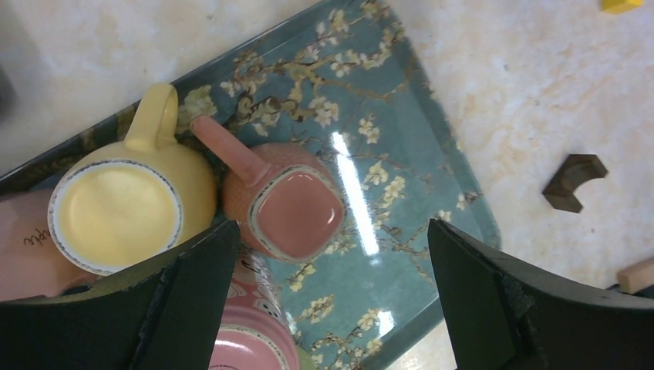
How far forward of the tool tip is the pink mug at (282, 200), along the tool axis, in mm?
Approximately 24 mm.
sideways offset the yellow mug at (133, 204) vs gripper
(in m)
Left 0.093 m.
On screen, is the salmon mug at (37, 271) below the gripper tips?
Yes.
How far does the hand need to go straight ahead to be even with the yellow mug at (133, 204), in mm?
Approximately 11 mm.
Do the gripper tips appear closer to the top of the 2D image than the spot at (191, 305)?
Yes.
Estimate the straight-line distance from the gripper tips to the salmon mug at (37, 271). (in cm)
Approximately 14.3 cm.
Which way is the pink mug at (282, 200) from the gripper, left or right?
Left.
